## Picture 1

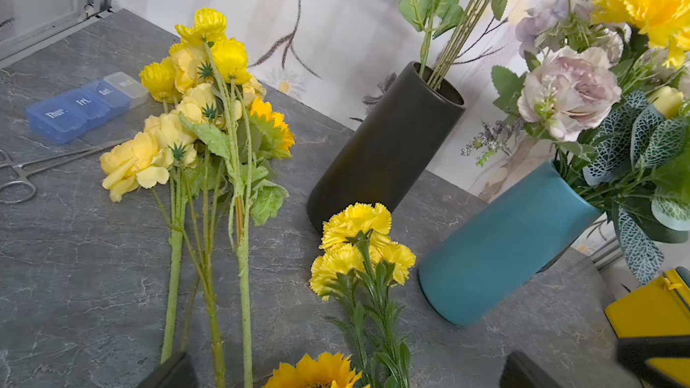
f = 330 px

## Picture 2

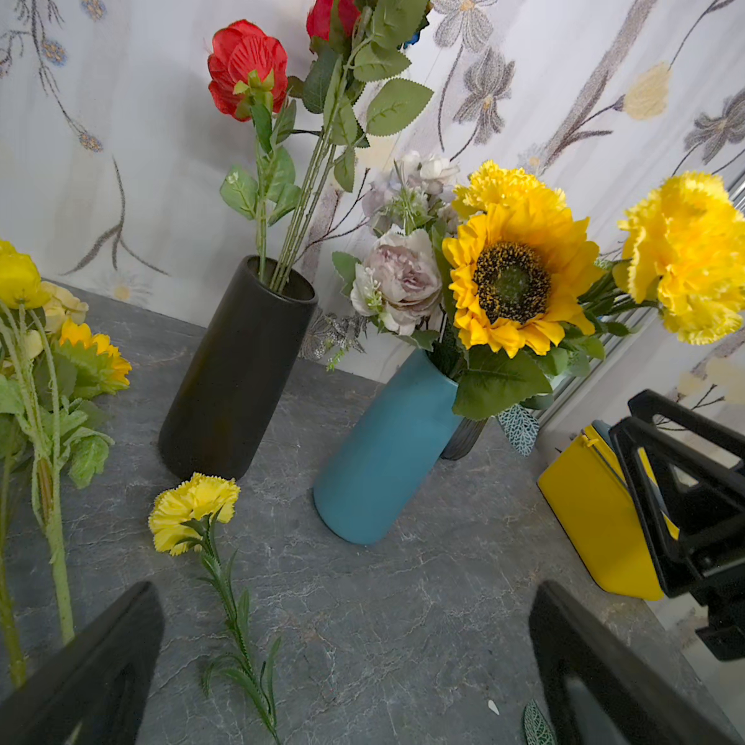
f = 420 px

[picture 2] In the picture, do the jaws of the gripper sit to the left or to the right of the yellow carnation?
Left
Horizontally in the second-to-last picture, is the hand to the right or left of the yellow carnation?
Left
